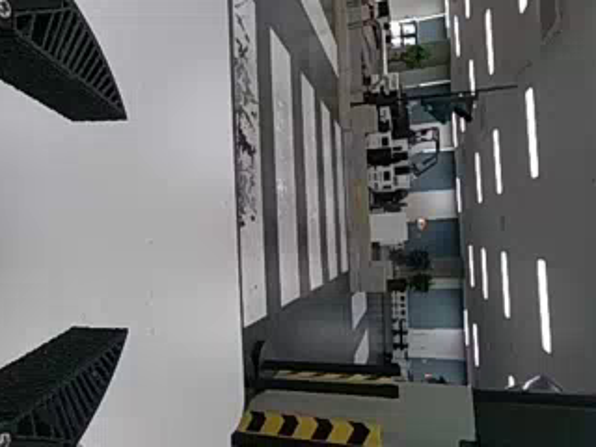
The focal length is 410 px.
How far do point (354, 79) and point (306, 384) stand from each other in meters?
6.511

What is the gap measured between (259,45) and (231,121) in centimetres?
264.7

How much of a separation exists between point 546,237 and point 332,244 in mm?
2850

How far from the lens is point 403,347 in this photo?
1392.1 centimetres

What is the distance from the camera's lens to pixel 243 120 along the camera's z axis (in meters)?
2.586

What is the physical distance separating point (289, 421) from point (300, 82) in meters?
3.129

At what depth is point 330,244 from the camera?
5147 millimetres

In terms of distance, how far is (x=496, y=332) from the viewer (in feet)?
29.845

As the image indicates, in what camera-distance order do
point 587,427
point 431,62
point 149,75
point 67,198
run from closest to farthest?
1. point 67,198
2. point 149,75
3. point 587,427
4. point 431,62

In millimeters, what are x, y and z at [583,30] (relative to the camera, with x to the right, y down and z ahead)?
(2807, -1903, 4149)

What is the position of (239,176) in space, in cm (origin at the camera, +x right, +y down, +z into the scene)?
(-36.8, -29.5, 249.8)

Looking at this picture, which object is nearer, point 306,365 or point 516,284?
point 306,365

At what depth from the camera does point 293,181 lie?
3650 mm

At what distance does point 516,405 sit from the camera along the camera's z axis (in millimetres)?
1354

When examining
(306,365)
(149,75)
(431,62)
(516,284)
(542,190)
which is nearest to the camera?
(149,75)

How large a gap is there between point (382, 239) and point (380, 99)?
2905 mm

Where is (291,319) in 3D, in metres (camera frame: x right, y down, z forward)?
(-0.060, 0.806, 3.405)

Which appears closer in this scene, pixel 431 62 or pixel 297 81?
pixel 297 81

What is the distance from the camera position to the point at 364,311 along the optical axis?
7941mm

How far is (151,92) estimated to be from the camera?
16.47 inches

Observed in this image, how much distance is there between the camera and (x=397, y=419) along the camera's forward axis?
88.59 inches

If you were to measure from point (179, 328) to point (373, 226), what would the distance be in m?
8.393

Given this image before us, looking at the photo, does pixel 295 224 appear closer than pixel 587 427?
No
